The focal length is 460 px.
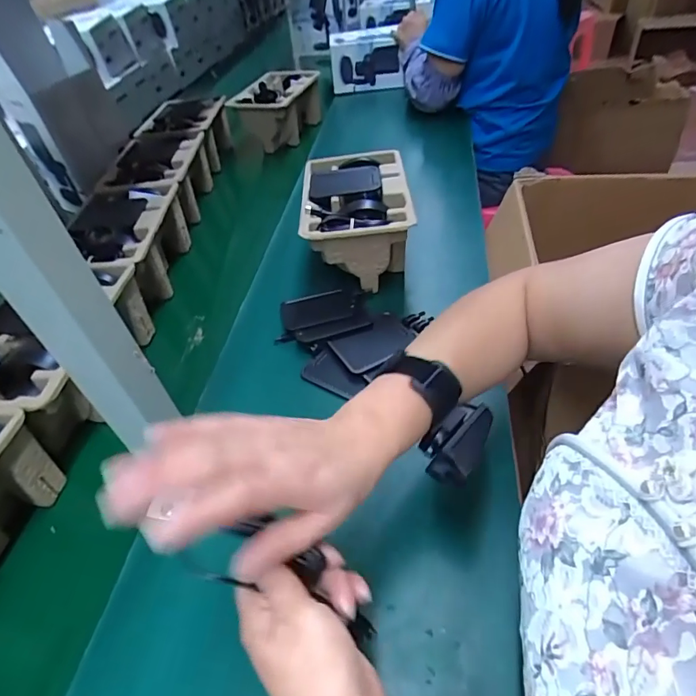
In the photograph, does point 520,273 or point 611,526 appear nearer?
point 611,526

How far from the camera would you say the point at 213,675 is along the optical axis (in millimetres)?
394

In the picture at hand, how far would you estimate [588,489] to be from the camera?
0.761 feet

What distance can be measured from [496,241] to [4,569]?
29.60 inches

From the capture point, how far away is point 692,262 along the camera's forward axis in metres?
0.247

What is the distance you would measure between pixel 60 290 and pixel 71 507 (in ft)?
0.991

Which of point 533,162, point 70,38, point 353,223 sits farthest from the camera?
point 533,162

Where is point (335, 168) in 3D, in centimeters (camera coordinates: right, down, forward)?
(-1.8, -26.6, 68.4)

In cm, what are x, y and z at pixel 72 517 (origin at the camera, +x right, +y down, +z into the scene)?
(-28.8, 17.7, 48.1)

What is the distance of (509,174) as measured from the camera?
1.112m

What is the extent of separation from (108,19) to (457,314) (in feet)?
4.723

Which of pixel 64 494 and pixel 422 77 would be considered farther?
pixel 422 77

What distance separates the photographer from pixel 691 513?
0.190 metres

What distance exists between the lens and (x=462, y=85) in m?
1.009

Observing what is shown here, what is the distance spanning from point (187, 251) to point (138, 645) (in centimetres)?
59.8

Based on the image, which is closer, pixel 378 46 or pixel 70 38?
pixel 70 38

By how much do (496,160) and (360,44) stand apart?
1.687 feet

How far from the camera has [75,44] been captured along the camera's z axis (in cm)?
87.2

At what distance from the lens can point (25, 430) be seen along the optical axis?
0.434m

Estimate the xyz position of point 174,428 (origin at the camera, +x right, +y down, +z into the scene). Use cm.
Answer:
(-10.1, 4.7, 26.7)

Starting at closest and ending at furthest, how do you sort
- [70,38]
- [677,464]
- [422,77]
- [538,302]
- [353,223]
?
[677,464] → [538,302] → [353,223] → [70,38] → [422,77]

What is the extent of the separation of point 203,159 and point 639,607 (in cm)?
96.2

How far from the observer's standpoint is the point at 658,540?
0.636ft
